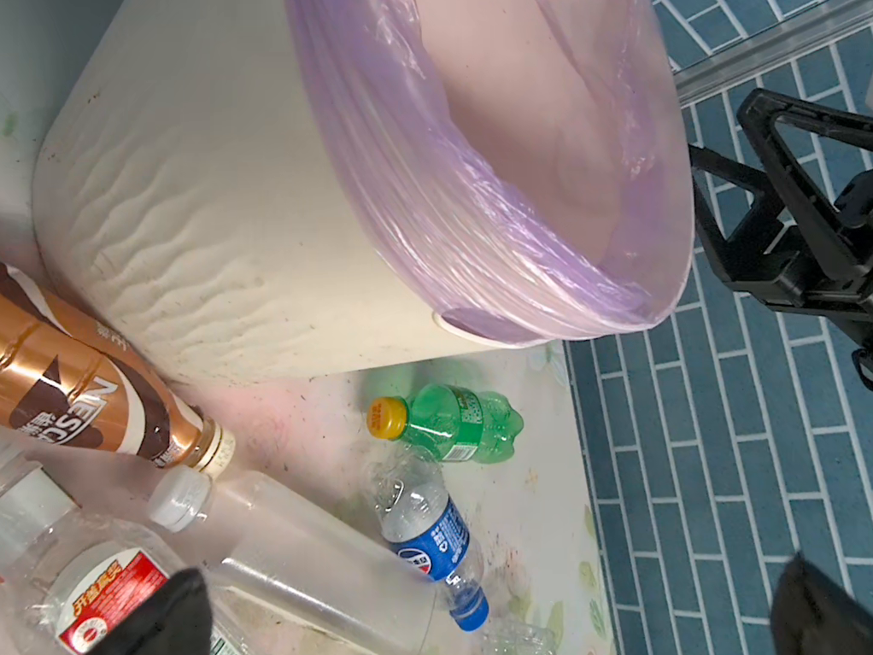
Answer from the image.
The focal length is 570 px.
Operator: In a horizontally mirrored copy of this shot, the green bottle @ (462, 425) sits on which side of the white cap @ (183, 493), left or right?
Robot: left
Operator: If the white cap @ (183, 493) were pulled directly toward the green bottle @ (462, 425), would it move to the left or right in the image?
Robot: right
